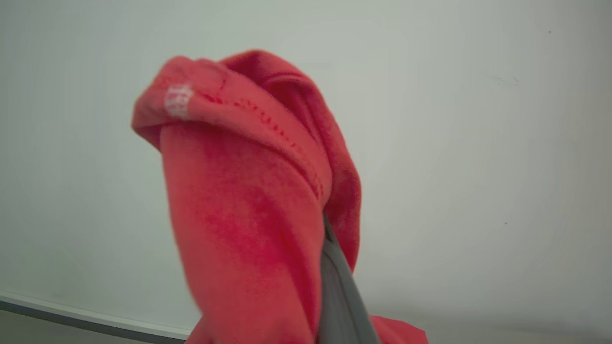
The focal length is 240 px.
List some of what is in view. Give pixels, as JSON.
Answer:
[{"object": "clothing", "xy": [248, 190]}]

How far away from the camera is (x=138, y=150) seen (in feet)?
1.572

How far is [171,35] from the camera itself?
418 mm

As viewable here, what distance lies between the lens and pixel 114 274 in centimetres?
57.1

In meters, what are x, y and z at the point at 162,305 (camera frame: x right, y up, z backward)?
(-0.369, -0.296, -0.589)

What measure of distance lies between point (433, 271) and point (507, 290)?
0.634 feet

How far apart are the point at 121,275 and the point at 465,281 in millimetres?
833

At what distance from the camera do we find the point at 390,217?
491 mm

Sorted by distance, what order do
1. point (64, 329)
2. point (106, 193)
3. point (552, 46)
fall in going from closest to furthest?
point (552, 46)
point (106, 193)
point (64, 329)

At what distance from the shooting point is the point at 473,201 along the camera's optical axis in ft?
1.545

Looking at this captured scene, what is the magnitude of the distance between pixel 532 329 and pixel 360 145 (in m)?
0.659

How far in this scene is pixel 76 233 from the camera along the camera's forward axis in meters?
0.543

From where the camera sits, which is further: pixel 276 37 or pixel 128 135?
pixel 128 135

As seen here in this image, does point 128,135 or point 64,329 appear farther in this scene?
point 64,329

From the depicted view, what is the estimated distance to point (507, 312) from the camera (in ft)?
1.788

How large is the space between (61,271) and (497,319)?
112.5 cm

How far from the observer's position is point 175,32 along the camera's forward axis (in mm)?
417

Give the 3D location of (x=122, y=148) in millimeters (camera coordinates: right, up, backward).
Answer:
(-385, 89, -480)
